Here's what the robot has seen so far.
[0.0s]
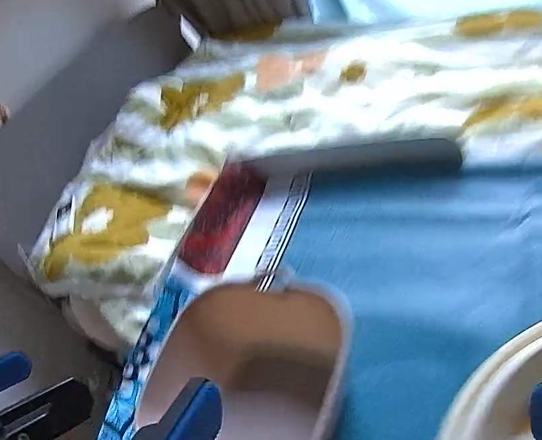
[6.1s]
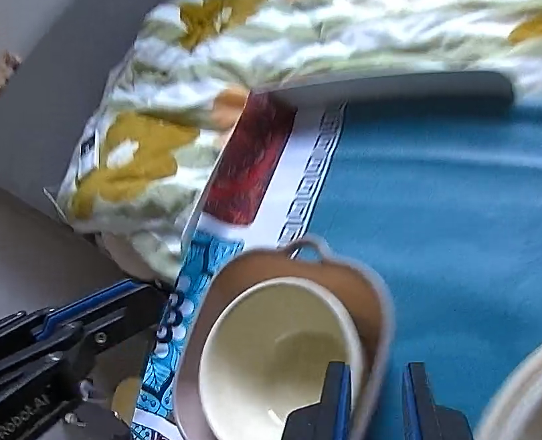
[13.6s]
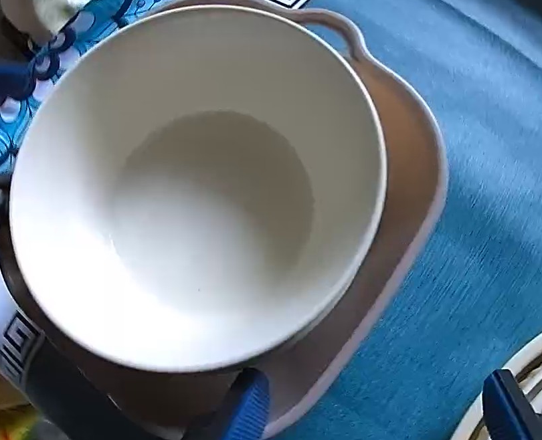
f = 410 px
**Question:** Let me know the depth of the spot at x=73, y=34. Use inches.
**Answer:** Depth: 8.8 in.

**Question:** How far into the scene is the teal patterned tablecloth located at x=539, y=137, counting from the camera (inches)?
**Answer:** Depth: 7.7 in.

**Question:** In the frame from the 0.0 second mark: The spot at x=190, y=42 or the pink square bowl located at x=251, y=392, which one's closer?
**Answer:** Closer: the pink square bowl located at x=251, y=392

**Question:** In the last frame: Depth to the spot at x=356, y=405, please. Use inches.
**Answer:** Roughly 6.5 in.

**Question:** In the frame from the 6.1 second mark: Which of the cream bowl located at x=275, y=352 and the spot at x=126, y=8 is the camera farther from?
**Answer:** Looks like the spot at x=126, y=8.

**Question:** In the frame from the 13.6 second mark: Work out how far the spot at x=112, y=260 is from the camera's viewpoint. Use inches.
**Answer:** Close to 5.9 in.

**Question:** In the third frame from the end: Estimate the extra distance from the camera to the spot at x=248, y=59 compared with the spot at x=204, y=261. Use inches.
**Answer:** Around 34.0 in, I think.

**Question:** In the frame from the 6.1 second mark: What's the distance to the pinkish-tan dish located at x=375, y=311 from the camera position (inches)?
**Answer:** The depth is 8.5 in.

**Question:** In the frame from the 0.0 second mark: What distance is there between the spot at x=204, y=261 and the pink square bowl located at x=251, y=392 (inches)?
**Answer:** It comes to 6.7 in.

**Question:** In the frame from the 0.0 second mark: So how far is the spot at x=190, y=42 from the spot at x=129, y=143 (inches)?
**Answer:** ~27.7 in

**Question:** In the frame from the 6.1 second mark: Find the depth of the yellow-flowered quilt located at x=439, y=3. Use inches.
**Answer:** 27.3 in.

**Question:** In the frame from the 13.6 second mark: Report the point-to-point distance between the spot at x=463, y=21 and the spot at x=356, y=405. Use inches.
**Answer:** 9.2 in or so.

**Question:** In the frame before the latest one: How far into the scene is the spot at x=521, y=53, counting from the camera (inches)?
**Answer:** Depth: 18.9 in.

